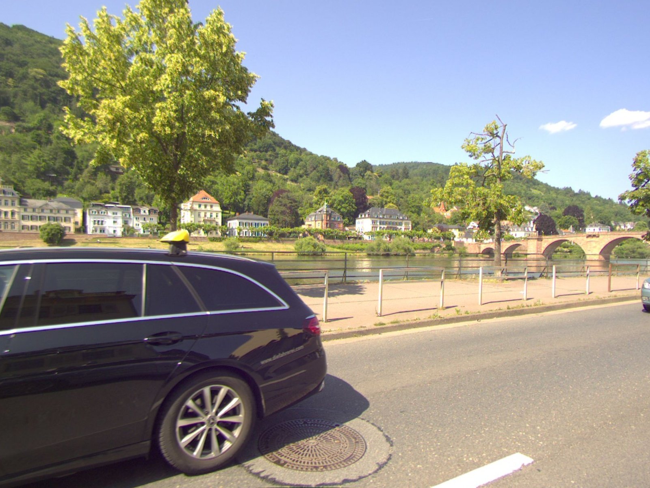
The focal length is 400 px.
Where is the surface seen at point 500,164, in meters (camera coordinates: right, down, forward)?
(6.90, -3.03, 16.12)

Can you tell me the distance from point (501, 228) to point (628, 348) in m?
10.6

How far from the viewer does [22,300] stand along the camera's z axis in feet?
8.77

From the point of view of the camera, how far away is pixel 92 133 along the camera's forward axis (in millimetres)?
8542

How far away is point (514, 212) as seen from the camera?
15.9 meters

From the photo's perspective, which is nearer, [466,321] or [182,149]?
[466,321]

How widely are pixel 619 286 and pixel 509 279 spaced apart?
11.3 feet

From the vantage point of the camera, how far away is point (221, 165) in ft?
37.7

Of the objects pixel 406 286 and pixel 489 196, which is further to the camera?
pixel 489 196

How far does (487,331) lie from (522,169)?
9.75m

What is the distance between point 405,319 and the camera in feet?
26.2

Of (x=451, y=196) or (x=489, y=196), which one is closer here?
(x=489, y=196)

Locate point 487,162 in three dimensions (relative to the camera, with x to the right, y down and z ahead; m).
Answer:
(6.70, -3.24, 16.84)

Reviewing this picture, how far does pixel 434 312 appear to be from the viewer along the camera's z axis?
8584 millimetres

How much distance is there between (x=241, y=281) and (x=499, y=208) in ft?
49.4

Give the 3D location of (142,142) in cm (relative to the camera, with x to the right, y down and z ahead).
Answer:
(-412, -218, 885)

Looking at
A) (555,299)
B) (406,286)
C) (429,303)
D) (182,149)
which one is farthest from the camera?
(406,286)

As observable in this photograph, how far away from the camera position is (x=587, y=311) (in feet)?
33.1

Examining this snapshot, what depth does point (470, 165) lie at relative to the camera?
55.8ft

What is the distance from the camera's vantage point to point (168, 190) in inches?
369

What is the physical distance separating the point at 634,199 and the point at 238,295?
25.6m

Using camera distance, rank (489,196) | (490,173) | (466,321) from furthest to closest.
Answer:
(490,173) > (489,196) > (466,321)

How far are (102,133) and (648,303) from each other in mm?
13944
